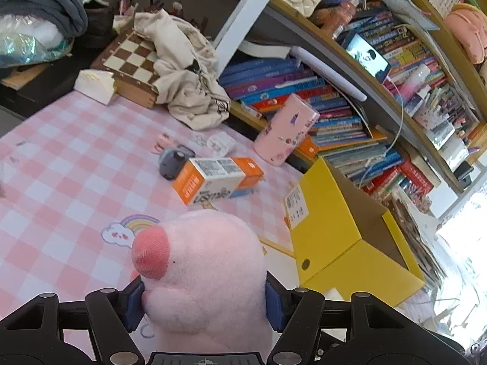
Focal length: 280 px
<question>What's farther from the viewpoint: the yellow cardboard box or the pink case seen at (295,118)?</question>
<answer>the pink case</answer>
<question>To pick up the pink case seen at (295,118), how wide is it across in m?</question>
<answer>0.08 m</answer>
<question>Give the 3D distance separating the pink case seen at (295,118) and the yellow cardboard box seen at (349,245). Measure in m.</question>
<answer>0.33 m</answer>
